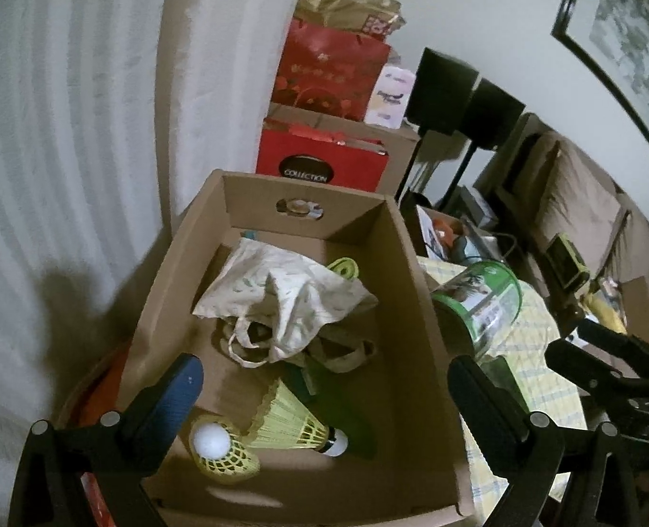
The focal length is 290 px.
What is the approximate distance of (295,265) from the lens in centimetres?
25.8

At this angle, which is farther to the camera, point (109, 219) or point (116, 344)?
point (116, 344)

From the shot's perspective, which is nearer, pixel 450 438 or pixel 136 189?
pixel 450 438

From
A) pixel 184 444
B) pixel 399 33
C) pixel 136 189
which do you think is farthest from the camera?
pixel 399 33

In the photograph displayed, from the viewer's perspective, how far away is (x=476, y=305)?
0.27 metres

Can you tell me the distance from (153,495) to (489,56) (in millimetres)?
1320

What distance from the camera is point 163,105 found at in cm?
22.2

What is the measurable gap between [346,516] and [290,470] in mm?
67

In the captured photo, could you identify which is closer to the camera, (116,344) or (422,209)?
(116,344)

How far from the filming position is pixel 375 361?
0.982 feet

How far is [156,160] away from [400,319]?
12.04 inches

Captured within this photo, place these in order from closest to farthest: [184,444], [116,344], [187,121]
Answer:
[184,444], [187,121], [116,344]

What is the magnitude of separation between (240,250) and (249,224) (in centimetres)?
10.4

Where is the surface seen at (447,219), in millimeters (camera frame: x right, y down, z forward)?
(380, -139, 847)

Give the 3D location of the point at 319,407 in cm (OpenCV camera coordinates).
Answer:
(-0.5, 13.4, 25.1)

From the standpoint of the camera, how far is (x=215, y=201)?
12.59 inches

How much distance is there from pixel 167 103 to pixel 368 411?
0.36 metres

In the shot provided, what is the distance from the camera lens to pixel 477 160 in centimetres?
106.7

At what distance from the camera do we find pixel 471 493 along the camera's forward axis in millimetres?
135

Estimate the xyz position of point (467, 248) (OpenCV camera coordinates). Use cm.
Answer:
(41.4, -4.6, 78.2)

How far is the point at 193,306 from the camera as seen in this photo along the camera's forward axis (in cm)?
27.3

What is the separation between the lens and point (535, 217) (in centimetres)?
88.2

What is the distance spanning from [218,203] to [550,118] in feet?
4.29
